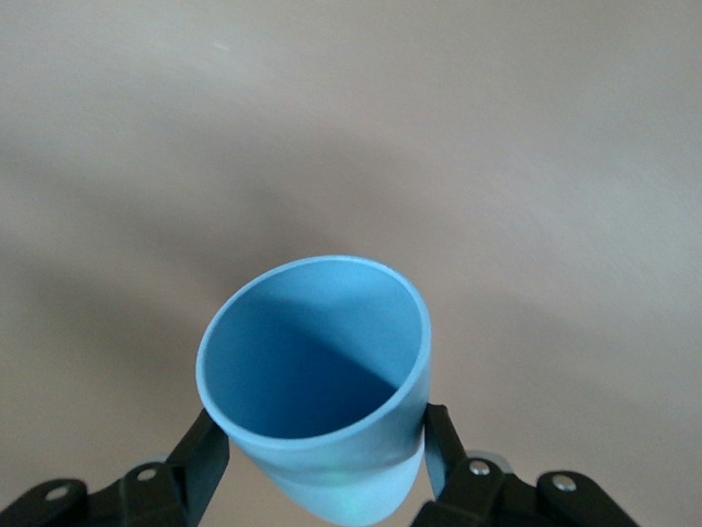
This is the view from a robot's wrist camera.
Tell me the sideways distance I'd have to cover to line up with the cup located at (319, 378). 0.004 metres to the left or so.
